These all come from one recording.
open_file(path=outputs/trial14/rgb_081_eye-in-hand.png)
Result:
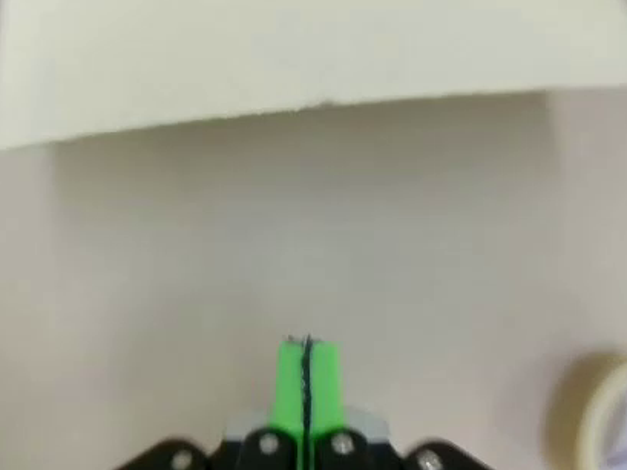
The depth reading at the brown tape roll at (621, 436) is 396 mm.
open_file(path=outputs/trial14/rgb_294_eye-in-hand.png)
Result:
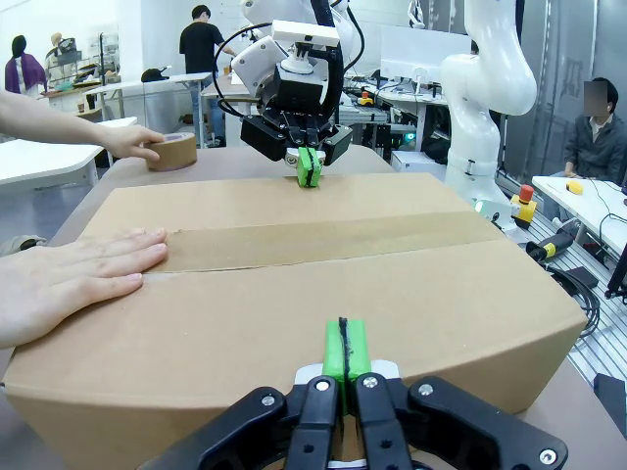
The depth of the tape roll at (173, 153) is 647 mm.
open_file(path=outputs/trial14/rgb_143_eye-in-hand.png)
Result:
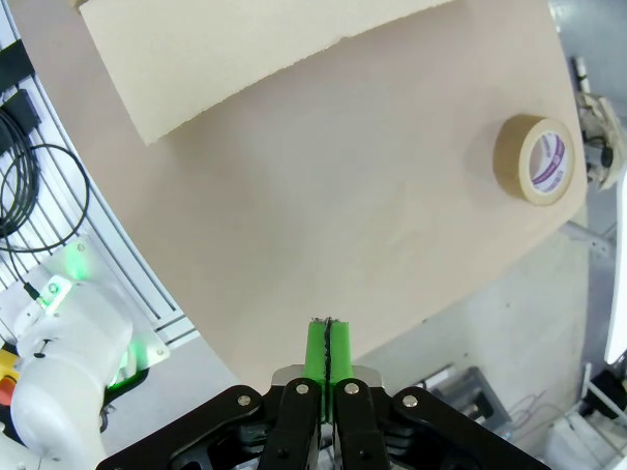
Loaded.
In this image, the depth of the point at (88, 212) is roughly 469 mm.
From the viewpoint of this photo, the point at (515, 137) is 391 mm away.
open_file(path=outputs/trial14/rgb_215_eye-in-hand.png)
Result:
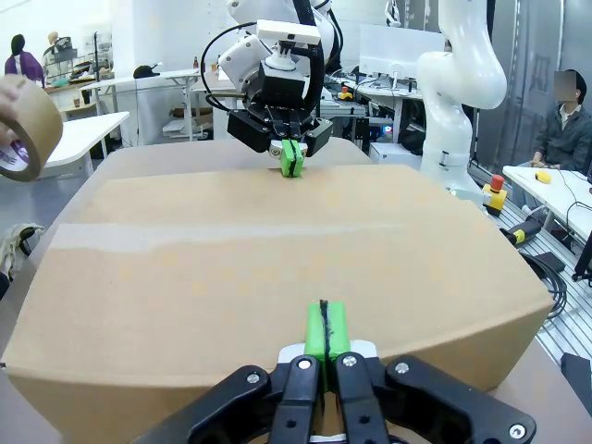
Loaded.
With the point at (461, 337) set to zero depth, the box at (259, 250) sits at 65 mm.
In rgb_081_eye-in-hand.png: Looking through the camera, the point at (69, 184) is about 330 mm away.
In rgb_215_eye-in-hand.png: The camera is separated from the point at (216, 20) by 3451 mm.
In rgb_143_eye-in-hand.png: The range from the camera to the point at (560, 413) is 2700 mm.
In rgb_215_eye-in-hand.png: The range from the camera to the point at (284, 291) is 189 mm.
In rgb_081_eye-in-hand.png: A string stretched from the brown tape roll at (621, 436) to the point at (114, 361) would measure 402 mm.
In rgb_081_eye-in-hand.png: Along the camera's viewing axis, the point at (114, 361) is 329 mm out.
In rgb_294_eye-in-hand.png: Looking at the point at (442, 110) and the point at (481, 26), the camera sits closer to the point at (481, 26).
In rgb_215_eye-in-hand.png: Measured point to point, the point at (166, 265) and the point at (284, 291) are 81 mm apart.
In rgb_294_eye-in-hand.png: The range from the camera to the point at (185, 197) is 315 mm.
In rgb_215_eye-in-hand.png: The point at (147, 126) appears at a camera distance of 3566 mm.
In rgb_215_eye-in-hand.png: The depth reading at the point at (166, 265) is 206 mm.
